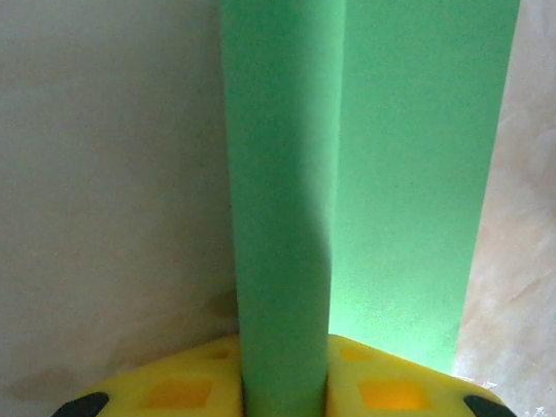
**Question:** quick q: point (204, 30) under 0.1 metres from the cam? (yes/no)
**Answer:** Yes.

**Question:** quick q: point (542, 406) under 0.16 metres from the cam? (yes/no)
**Answer:** No.

**Question:** quick q: point (185, 332) under 0.04 metres from the cam? (yes/no)
**Answer:** No.

